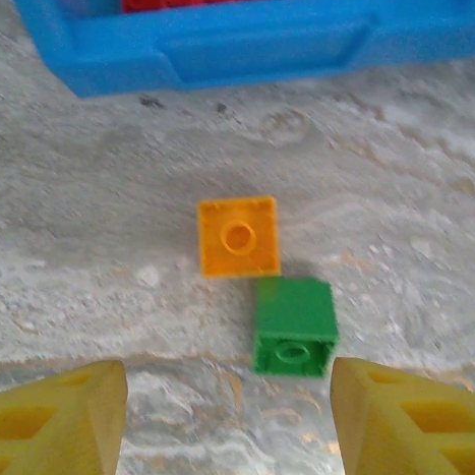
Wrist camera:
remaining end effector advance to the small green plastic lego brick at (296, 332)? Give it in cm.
approximately 5.2 centimetres

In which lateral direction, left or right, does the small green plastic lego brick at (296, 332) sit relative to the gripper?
right

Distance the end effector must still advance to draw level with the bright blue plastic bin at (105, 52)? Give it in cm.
approximately 7.7 centimetres

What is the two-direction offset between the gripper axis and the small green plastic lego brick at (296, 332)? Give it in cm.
right: 2.7 centimetres, down: 2.8 centimetres

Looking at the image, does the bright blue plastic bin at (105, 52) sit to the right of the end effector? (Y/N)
N

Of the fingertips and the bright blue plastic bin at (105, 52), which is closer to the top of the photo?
the bright blue plastic bin at (105, 52)

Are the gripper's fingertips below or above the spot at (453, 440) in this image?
above

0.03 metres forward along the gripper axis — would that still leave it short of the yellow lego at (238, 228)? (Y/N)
Y

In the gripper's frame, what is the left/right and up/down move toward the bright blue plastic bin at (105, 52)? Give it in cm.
left: 4.1 centimetres, up: 6.9 centimetres

